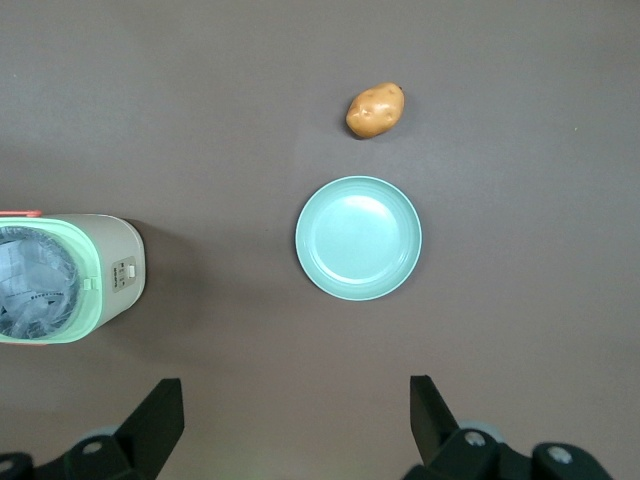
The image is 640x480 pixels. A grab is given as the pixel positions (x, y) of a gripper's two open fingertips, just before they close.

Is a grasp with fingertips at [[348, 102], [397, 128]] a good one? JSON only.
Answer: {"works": true}

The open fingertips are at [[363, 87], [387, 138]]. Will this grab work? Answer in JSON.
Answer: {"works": true}

